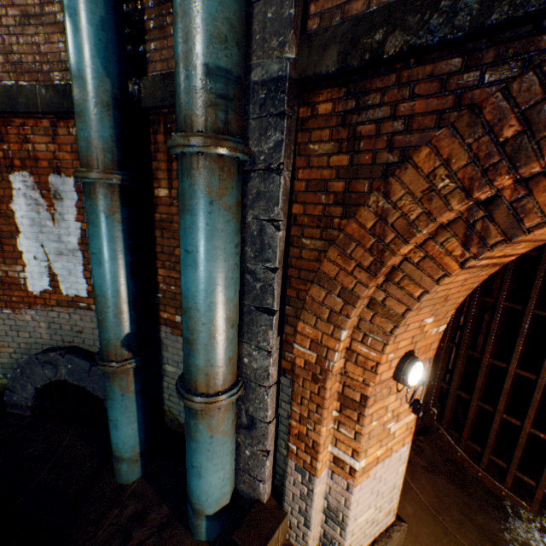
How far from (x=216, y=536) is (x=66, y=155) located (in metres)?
4.66

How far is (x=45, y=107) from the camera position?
310cm

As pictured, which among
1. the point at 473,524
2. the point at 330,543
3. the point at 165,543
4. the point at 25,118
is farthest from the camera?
the point at 473,524

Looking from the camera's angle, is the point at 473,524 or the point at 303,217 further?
the point at 473,524

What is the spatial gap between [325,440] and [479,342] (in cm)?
509

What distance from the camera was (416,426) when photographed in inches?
177

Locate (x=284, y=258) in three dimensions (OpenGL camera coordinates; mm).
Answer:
(100, 122, -2359)

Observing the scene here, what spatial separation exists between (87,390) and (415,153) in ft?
15.9

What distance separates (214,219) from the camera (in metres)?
2.11

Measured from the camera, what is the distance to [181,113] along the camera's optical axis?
6.51 feet

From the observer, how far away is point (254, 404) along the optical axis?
2.71m

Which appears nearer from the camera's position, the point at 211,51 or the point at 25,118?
the point at 211,51

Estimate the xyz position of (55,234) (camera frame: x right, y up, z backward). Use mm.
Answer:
(-2868, 511, -3592)

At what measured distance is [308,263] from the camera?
2.31 m

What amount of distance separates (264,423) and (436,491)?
3060mm

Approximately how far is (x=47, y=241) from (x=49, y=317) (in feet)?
3.64

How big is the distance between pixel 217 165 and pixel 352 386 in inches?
81.5

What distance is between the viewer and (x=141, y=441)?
341cm

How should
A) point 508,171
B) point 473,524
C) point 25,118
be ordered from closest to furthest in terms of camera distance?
1. point 508,171
2. point 25,118
3. point 473,524

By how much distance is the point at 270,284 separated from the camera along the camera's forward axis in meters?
2.34

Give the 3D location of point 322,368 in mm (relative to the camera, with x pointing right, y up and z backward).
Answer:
(408, -778, -2232)

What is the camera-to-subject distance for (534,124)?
1225 mm

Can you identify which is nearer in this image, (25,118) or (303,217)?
(303,217)
